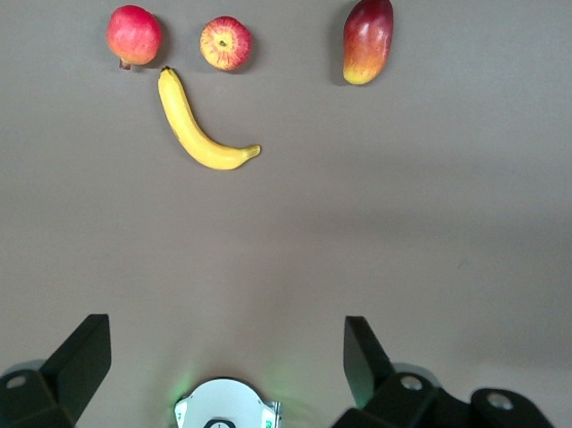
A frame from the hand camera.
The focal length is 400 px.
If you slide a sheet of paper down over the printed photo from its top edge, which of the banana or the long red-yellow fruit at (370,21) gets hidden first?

the long red-yellow fruit

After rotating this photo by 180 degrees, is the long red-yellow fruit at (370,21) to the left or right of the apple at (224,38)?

left

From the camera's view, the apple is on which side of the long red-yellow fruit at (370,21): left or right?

left

